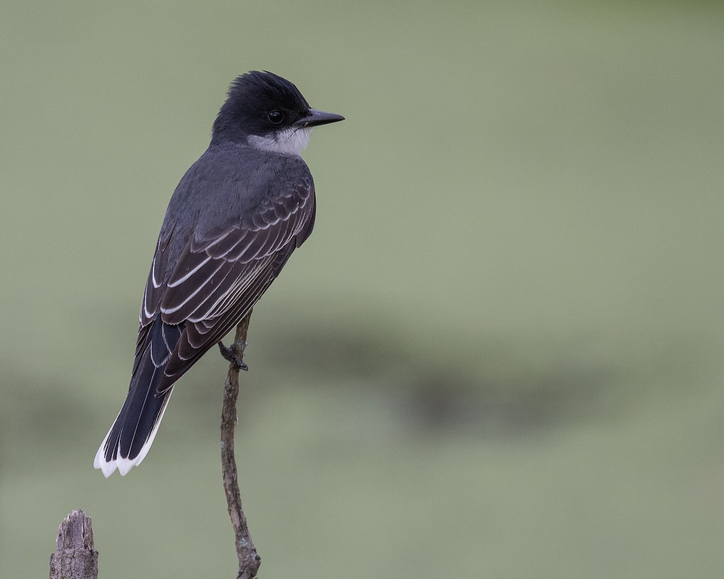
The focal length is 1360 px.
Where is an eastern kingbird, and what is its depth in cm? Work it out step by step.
Pixel: (218, 247)
Opposite edges: (111, 473), (293, 85)
Size in the image = √((293 - 111)² + (473 - 85)²) = 429 px
Physical size ≈ 17.3 cm
Distance from the camera = focal length × physical size / size in the image = 1360 × 17.3 / 429 = 54.8 cm
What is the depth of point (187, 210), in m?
0.554
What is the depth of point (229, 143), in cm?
60.5
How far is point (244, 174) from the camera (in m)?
0.575
